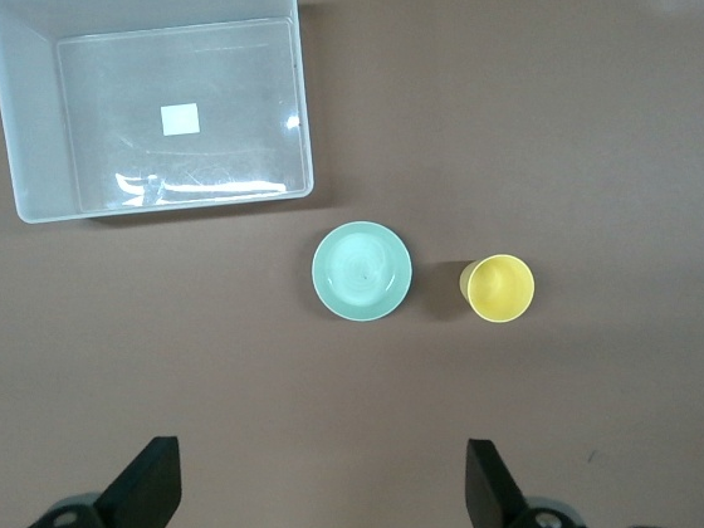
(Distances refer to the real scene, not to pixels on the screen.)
1. Say how far the point at (167, 72) is from the point at (176, 28). Roughly is fine.
2 inches
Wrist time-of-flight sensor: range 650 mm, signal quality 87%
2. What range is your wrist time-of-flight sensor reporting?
650 mm
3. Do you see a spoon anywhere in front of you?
No, there's no spoon.
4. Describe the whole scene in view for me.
A plain brownish-grey surface holds a small mint-green bowl near the middle, with a yellow cup to its right. A large translucent plastic container with a white square in its base fills the upper left. Two dark gripper fingers reach in from the bottom of the view.
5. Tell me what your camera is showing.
A clear plastic bin, a mint-green bowl and a yellow cup sit on a plain brownish-grey surface, with two dark gripper fingers at the bottom edge.
